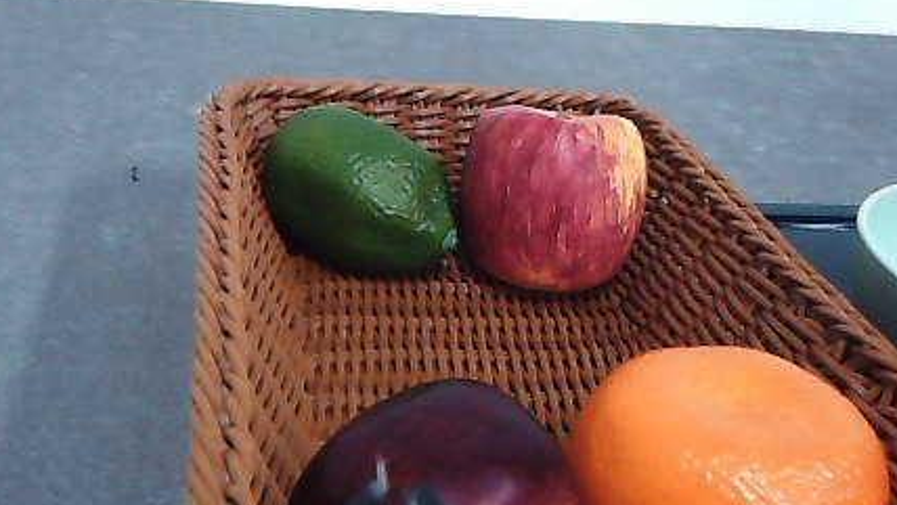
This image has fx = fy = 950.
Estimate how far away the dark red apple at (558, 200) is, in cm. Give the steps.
Physical span ≈ 6.6 cm
Opposite edges: (462, 190), (641, 209)
Span in pixels = √((641 − 462)² + (209 − 190)²) = 180 px
Depth = focal length × physical span / span in pixels = 950 × 6.6 / 180 = 34.8 cm
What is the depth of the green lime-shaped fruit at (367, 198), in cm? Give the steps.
Physical span ≈ 8.1 cm
Opposite edges: (266, 151), (456, 240)
Span in pixels = √((456 − 266)² + (240 − 151)²) = 210 px
Depth = focal length × physical span / span in pixels = 950 × 8.1 / 210 = 36.6 cm
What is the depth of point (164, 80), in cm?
56.0
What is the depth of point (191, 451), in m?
0.211
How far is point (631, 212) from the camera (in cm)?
35.0
